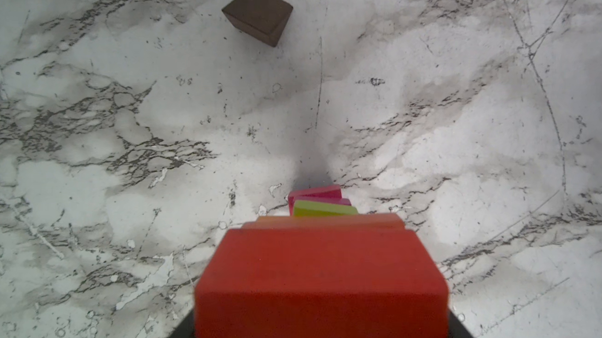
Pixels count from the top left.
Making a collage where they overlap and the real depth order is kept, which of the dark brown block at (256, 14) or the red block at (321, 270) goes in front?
the red block
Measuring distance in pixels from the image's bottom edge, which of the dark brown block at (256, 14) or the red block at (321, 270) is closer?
the red block
